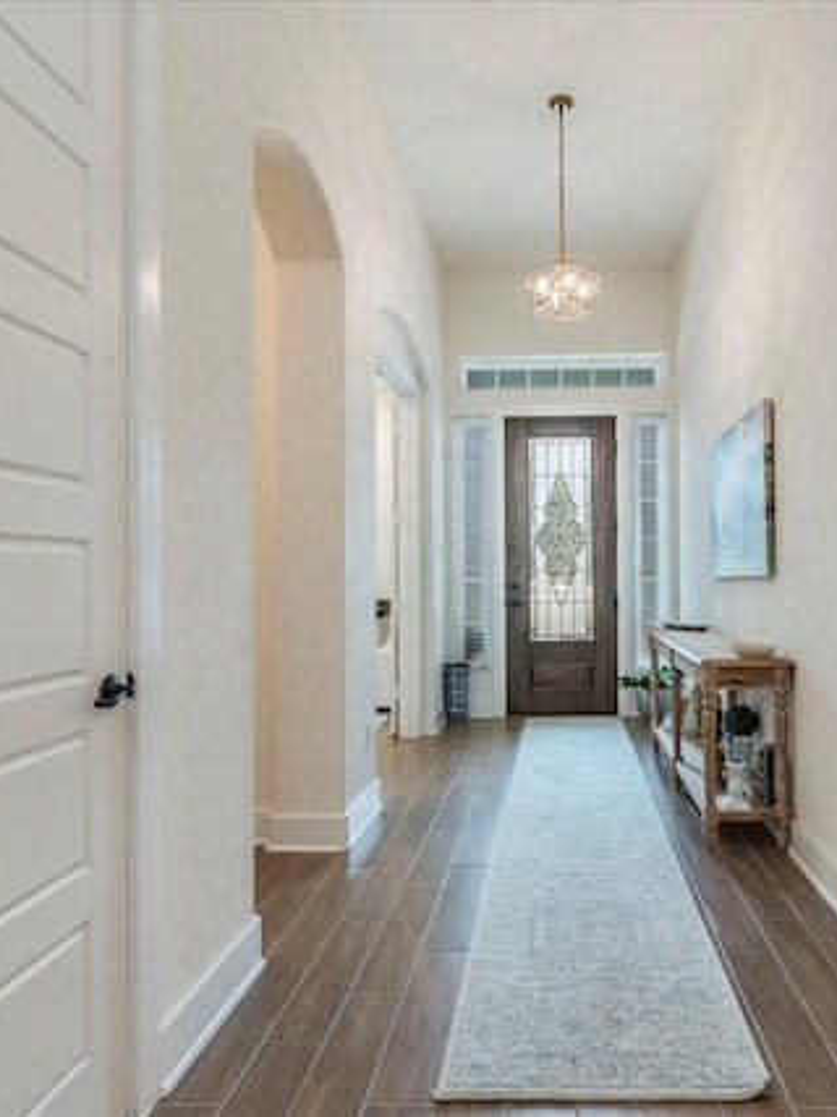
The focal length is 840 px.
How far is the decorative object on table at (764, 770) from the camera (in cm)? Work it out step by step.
Edges: (761, 743), (763, 805)
Actual size: about 26.4 cm
Size in pixels = sqrt((763 - 761)^2 + (805 - 743)^2) = 62 px
Distance from the camera = focal length * actual size / size in pixels = 840 * 26.4 / 62 = 357.7 cm
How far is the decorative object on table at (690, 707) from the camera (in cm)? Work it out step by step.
Edges: (691, 678), (691, 737)
Actual size: about 30.2 cm
Size in pixels = 737 - 678 = 59 px
Distance from the camera = focal length * actual size / size in pixels = 840 * 30.2 / 59 = 430.0 cm
